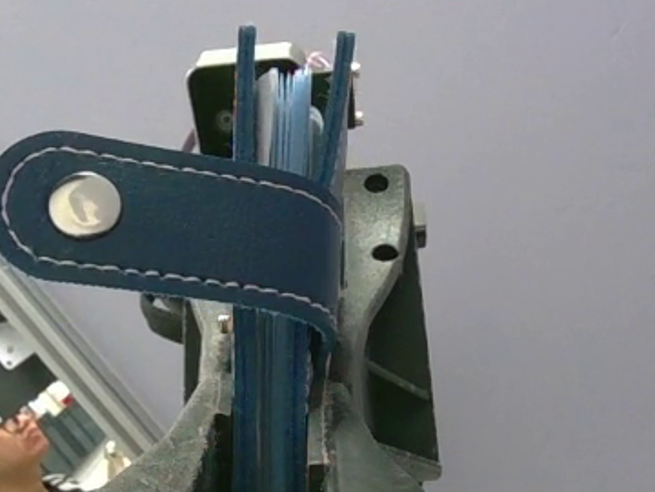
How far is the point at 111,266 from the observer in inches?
4.18

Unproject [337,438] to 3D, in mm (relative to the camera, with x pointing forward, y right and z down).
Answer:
(113, 1, 28)

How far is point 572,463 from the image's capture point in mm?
732

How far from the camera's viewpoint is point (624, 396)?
717mm

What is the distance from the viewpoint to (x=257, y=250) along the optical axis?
114 mm

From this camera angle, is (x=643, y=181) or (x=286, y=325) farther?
(x=643, y=181)

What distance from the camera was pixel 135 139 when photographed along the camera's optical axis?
0.740 meters

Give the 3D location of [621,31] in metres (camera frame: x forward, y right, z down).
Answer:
(0.672, 0.244, -0.177)

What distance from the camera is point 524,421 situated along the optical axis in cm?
73.1

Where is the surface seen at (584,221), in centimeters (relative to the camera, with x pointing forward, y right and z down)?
(69.8, 22.5, -2.1)

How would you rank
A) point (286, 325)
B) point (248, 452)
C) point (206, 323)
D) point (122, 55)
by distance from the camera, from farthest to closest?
point (122, 55) > point (206, 323) > point (286, 325) > point (248, 452)

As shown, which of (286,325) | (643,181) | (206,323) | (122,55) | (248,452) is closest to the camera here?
(248,452)

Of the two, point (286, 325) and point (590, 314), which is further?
point (590, 314)

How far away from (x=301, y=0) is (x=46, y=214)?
63.3cm

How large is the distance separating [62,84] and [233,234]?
2.262 ft

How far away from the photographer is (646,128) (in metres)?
0.681

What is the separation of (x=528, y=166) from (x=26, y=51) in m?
0.472

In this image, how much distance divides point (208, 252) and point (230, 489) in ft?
0.113

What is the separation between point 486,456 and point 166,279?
685 millimetres

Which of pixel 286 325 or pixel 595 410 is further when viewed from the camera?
pixel 595 410

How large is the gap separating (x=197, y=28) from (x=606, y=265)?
1.381ft

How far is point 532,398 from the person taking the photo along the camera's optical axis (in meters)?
0.727

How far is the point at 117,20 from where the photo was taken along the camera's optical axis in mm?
728
